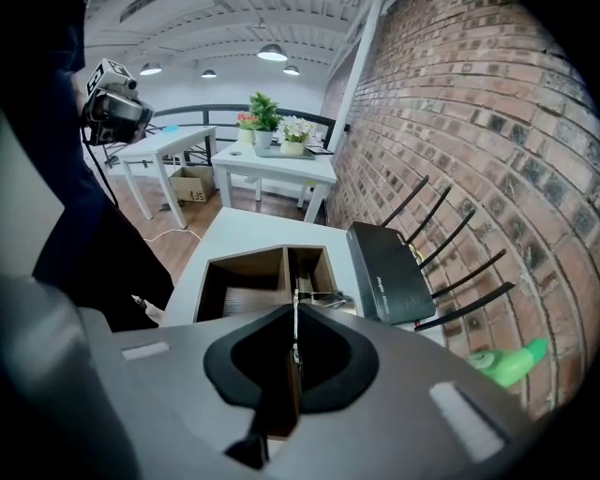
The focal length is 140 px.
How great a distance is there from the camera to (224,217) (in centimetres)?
33.1

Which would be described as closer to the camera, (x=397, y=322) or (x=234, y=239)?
(x=397, y=322)

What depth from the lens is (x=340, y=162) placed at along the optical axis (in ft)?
4.256

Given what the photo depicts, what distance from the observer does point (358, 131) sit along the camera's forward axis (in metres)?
0.947

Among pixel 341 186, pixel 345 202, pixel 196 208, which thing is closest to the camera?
pixel 345 202

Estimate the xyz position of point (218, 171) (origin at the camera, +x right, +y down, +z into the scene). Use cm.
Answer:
(-37.8, -30.6, 59.1)

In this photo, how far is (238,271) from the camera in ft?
0.663

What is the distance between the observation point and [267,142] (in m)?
0.686

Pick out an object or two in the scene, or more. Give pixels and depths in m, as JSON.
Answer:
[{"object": "container", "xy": [246, 257], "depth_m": 0.176}]

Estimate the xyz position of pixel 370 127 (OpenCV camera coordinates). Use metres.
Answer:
(0.487, -0.718, 0.752)

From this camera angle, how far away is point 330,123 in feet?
3.717

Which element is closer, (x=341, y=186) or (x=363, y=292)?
(x=363, y=292)

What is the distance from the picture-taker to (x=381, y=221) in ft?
1.940

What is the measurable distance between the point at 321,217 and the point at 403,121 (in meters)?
1.185

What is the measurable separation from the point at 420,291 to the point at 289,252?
0.294 metres

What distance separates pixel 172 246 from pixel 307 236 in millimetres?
1273

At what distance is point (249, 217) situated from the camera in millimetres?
348

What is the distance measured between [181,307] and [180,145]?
3.828ft
